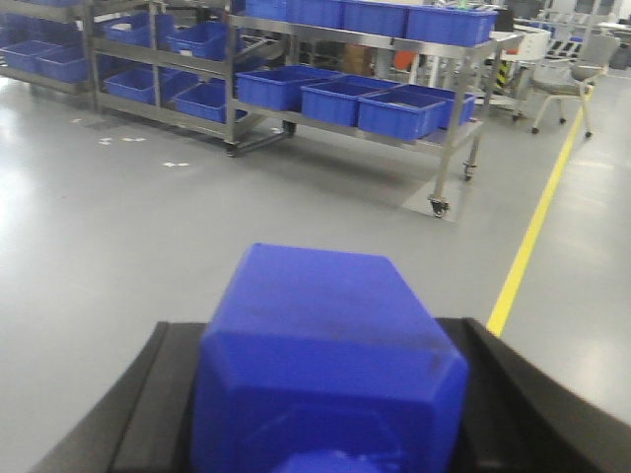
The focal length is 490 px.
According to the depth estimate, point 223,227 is 231 cm from the camera.
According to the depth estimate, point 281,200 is 263 cm from the camera.
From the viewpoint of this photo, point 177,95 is 340 cm away.
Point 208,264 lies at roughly 200 cm from the camera.
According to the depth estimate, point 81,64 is 379 cm from the camera.
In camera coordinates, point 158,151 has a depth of 318 cm.
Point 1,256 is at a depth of 196 cm.
